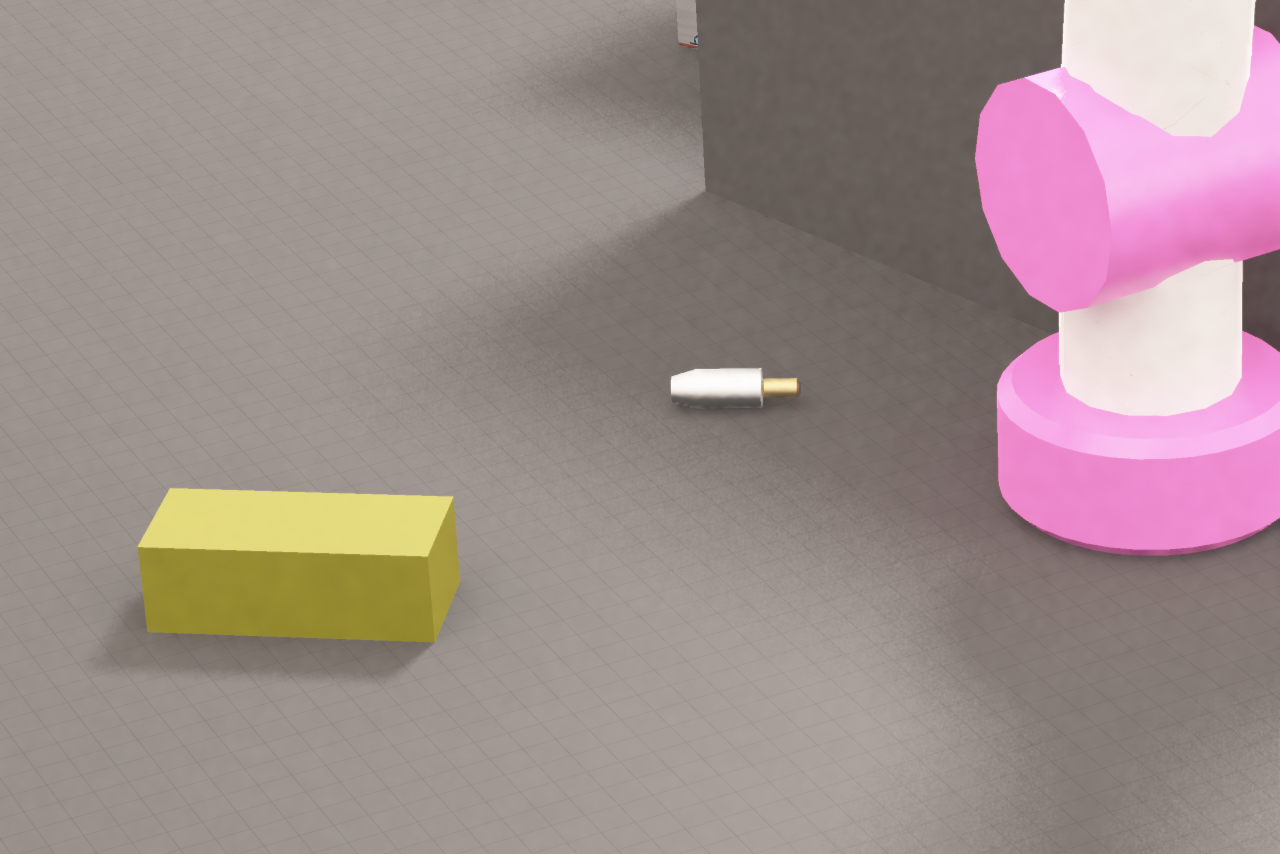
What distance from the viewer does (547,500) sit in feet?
4.079

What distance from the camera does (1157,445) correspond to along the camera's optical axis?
1.180 meters

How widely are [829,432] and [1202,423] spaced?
0.417 ft

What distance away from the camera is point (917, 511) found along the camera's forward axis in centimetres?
122.6

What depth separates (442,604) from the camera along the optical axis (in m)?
1.183

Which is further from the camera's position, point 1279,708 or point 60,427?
point 60,427

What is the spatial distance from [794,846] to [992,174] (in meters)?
0.211

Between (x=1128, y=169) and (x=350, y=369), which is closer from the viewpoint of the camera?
(x=1128, y=169)

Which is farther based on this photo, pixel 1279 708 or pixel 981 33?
pixel 981 33

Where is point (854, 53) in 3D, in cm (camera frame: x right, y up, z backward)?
(6.4, 11.2, -134.7)

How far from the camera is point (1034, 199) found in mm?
1175

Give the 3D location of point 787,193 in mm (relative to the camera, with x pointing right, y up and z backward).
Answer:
(46, 73, -1395)

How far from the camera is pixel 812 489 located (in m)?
1.241

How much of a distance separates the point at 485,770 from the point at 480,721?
0.080ft

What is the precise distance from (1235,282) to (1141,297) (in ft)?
0.097

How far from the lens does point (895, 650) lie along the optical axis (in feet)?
3.800

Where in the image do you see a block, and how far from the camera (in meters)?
(300, 564), 1.171 meters

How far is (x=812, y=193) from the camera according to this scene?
4.547 feet
